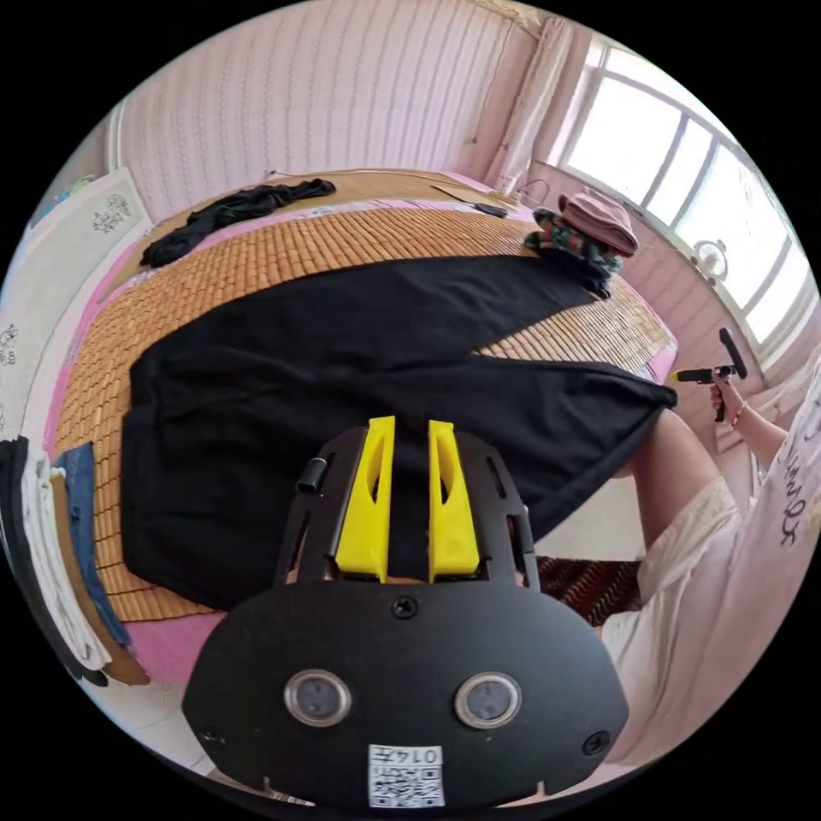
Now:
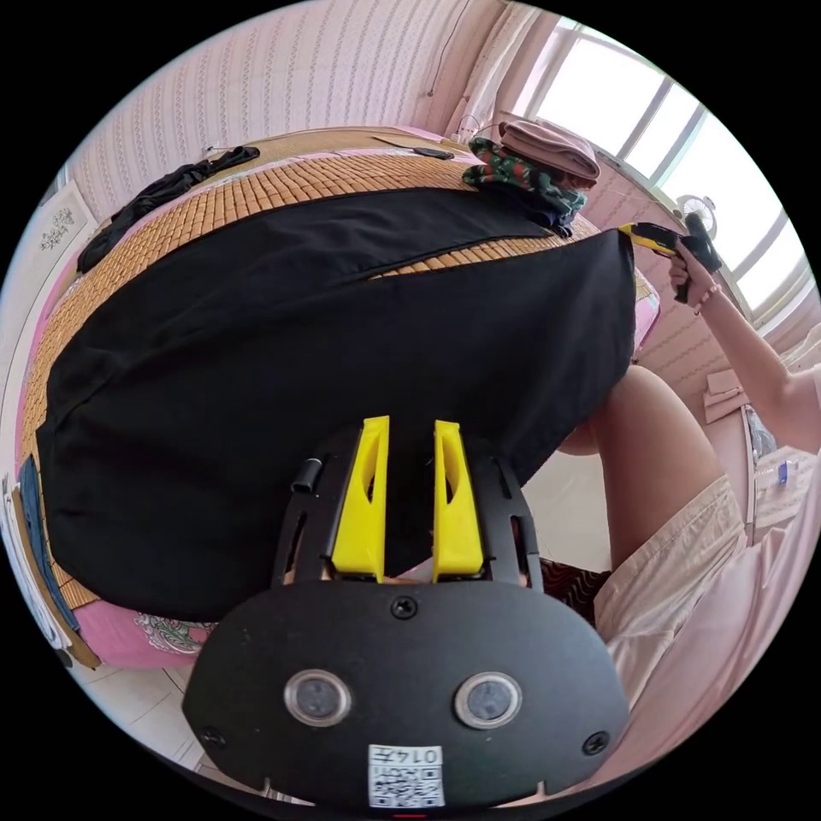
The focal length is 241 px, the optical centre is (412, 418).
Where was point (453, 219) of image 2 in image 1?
[533, 289]
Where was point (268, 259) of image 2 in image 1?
[420, 309]
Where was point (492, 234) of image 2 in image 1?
[560, 304]
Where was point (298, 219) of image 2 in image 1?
[424, 274]
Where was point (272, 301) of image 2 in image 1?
[439, 347]
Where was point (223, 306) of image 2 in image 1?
[396, 342]
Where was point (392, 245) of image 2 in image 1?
[504, 312]
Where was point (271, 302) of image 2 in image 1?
[439, 347]
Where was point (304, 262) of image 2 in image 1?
[453, 319]
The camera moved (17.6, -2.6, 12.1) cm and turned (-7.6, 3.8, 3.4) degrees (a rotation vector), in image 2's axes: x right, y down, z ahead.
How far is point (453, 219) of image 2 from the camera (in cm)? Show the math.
Match in image 1: (533, 289)
Lens distortion: too large to triangulate
Depth by eye ≈ 38.1 cm
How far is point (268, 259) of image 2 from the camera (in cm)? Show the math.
Match in image 1: (420, 309)
Lens distortion: too large to triangulate
Depth by eye ≈ 25.7 cm
